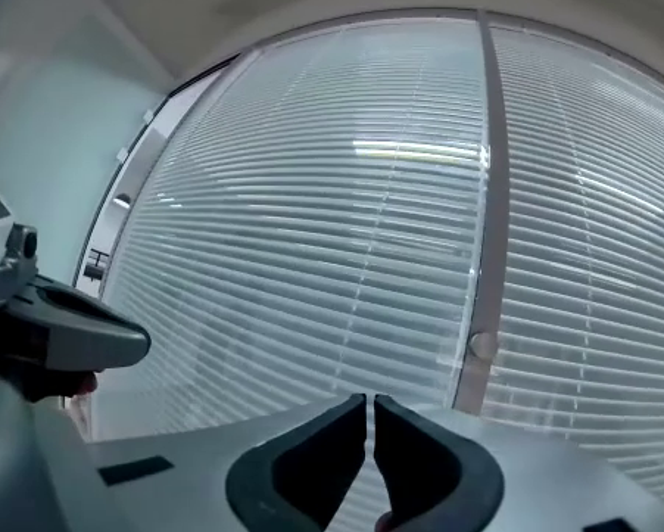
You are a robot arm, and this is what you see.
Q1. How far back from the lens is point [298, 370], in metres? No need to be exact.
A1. Approx. 0.29m

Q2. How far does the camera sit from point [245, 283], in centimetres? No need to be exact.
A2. Approx. 37cm

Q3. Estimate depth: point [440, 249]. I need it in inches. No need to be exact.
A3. Approx. 10in

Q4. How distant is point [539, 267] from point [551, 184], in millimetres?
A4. Approx. 134mm

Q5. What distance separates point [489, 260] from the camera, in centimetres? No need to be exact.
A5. Approx. 23cm

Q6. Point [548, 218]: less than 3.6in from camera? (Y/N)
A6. N

